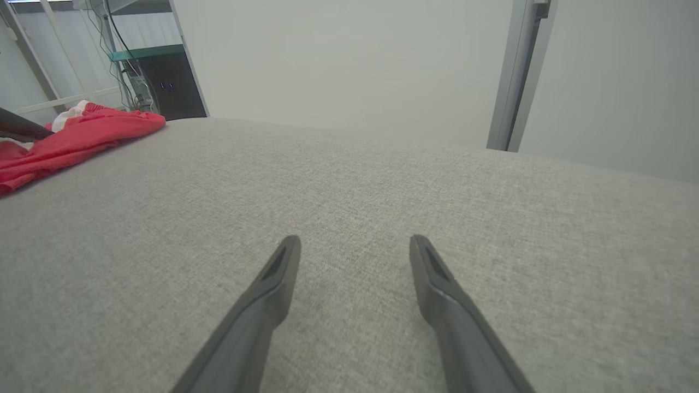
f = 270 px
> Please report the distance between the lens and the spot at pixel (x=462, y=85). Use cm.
51.6
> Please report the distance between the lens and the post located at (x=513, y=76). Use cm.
46.7
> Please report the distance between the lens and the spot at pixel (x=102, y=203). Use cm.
18.5
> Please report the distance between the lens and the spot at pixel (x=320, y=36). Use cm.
62.5
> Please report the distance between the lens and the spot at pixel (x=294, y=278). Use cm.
9.3
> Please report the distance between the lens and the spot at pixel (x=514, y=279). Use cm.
9.8
